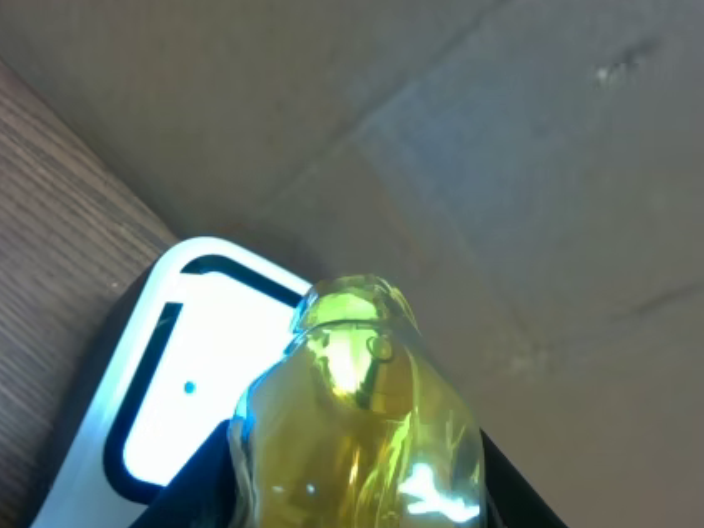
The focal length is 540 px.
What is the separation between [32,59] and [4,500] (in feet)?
0.703

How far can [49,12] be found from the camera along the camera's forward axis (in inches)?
10.53

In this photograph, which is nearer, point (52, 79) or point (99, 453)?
point (99, 453)

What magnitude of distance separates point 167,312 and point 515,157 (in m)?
0.148

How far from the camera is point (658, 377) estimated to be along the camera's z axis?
0.817 feet

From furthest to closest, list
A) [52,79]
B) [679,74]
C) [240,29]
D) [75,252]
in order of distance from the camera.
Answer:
[52,79] > [75,252] > [240,29] > [679,74]

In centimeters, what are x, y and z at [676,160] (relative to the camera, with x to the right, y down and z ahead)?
(12.2, -3.9, 19.7)

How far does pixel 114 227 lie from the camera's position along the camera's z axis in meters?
0.279

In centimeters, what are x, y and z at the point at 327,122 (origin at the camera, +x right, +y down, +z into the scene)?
(-1.1, -6.4, 24.4)

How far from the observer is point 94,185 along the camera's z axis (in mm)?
283

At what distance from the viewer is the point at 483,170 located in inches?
9.01

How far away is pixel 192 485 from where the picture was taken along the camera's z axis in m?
0.071

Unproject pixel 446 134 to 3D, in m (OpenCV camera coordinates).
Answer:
(0.040, -0.055, 0.226)

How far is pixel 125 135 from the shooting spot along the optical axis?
28.8 cm

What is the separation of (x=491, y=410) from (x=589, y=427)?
0.168ft

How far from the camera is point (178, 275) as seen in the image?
0.618 feet

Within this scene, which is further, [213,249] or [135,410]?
[213,249]

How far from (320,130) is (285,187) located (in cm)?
3.8

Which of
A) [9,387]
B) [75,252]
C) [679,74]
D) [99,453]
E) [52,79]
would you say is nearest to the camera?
[99,453]

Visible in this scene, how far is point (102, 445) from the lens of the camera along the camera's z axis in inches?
6.40

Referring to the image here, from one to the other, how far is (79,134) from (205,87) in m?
0.086

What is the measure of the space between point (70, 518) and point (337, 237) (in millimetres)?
165

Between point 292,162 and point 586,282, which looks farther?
point 292,162
